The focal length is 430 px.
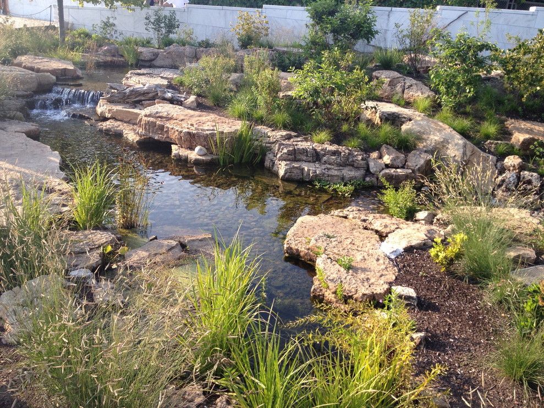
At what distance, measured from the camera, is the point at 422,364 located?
3.33m

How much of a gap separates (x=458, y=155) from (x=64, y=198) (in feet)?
21.9

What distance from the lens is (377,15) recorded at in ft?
48.6

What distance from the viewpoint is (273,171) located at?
8125 mm

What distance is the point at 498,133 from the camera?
8810mm

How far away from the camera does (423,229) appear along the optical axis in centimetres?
546

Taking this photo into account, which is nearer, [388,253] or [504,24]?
[388,253]

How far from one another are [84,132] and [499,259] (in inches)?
332

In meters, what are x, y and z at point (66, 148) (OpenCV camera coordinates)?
(-3.97, -1.08, 8.28)

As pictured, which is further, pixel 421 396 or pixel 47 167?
pixel 47 167

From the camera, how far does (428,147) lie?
820 cm

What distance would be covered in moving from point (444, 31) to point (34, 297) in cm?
1360

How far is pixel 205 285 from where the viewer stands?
339cm

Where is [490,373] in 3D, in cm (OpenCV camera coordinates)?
(165, 128, 323)

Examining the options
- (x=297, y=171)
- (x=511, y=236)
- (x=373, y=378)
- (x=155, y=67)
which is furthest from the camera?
(x=155, y=67)

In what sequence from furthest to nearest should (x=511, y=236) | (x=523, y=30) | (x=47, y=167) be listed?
(x=523, y=30) > (x=47, y=167) > (x=511, y=236)

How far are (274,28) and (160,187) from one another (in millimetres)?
12531

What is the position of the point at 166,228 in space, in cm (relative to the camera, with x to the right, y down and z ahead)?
(-142, 33, 575)

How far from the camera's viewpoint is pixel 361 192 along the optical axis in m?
7.55

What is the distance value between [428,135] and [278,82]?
10.8 feet

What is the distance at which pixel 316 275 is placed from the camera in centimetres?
494

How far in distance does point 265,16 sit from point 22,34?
28.9 feet

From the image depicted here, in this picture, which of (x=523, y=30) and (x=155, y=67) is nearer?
(x=523, y=30)
